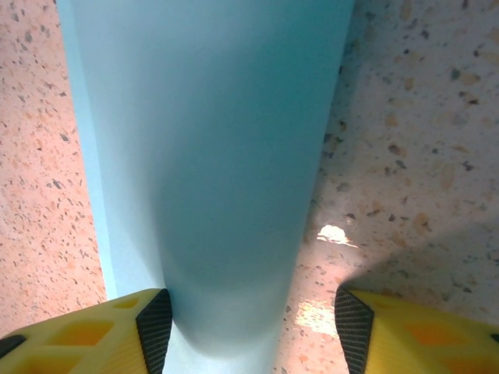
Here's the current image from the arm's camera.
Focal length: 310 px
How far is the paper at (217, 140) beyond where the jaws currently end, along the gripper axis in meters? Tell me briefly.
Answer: Something like 0.014 m.
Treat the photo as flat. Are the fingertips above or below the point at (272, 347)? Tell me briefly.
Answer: The fingertips appear above the point at (272, 347) in the photo.
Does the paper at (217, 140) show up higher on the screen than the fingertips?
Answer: Yes.
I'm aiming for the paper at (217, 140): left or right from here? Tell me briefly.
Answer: Pretty sure it's left.
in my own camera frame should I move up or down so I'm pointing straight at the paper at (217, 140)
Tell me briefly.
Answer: Move the hand up.
